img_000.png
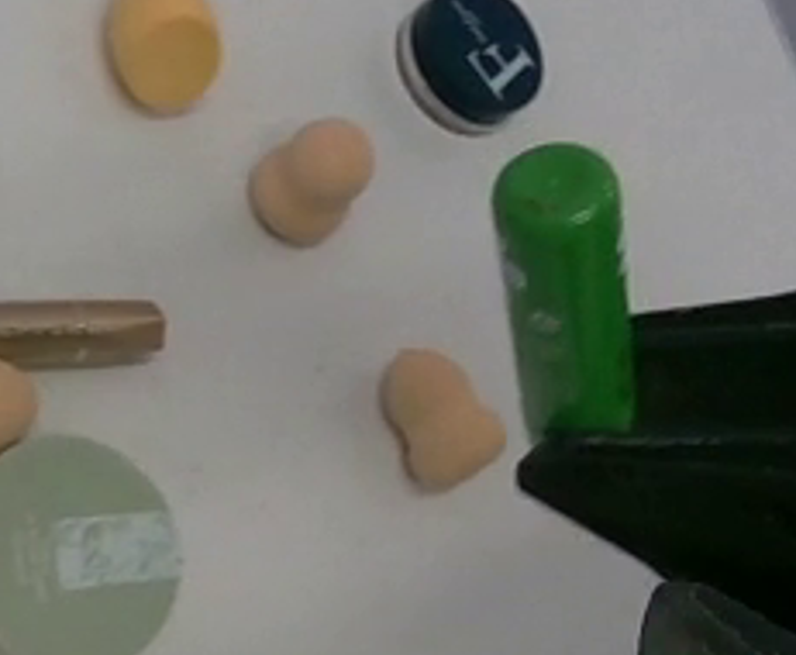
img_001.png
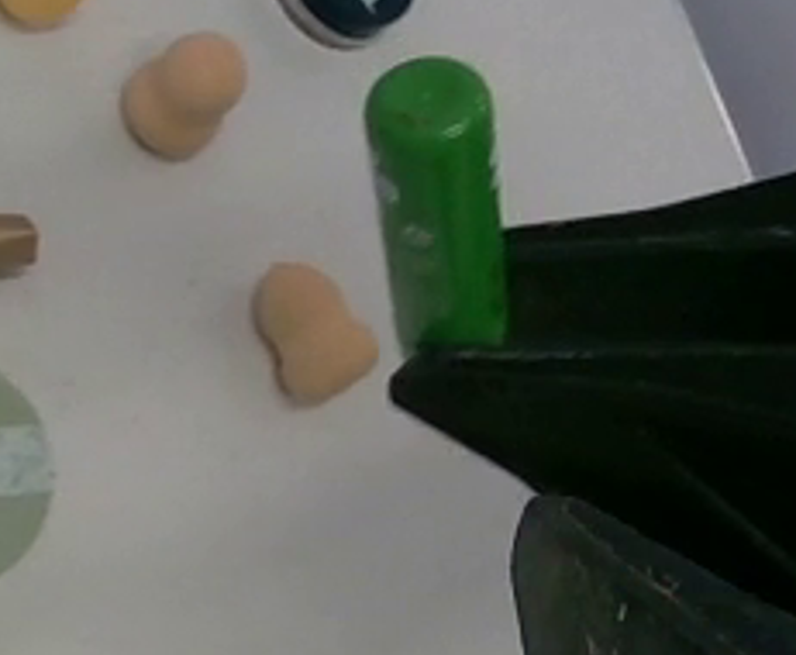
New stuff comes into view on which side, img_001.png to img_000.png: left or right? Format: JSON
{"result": "left"}
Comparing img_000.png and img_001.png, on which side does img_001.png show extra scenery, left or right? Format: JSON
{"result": "right"}
